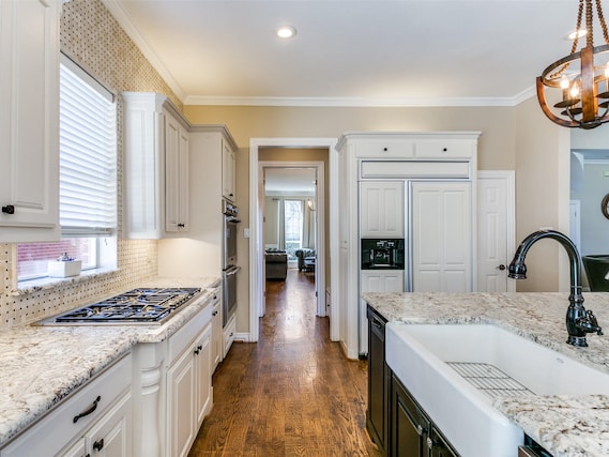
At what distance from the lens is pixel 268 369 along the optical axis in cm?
313

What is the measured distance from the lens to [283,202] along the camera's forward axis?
12.1 metres

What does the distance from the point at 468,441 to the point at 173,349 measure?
1248 millimetres

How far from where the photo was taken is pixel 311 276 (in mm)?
9841

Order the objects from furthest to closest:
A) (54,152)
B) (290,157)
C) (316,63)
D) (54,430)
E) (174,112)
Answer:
1. (290,157)
2. (316,63)
3. (174,112)
4. (54,152)
5. (54,430)

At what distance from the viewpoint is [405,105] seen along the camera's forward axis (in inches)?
156

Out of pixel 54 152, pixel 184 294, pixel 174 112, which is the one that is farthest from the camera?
pixel 174 112

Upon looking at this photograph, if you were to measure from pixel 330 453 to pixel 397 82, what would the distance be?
3.34 m

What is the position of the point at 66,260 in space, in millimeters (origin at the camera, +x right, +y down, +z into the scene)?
(-1267, 171, 1729)

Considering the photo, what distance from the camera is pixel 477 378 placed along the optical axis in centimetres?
143

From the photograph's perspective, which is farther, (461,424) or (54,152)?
(54,152)

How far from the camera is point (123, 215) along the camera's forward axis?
7.41ft

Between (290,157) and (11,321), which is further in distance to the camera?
(290,157)

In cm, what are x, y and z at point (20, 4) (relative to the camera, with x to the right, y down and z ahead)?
(-92, -73, 105)

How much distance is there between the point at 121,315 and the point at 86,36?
161 cm

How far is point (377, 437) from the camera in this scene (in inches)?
73.2

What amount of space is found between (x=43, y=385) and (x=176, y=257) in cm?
223

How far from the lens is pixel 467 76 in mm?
3407

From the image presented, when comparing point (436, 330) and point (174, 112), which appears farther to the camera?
point (174, 112)

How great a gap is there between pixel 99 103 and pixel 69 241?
891mm

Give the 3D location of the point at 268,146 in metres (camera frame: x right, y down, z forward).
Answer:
(-0.43, -0.97, 3.89)

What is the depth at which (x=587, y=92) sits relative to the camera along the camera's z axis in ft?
5.57

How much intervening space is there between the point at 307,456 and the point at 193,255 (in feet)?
6.12
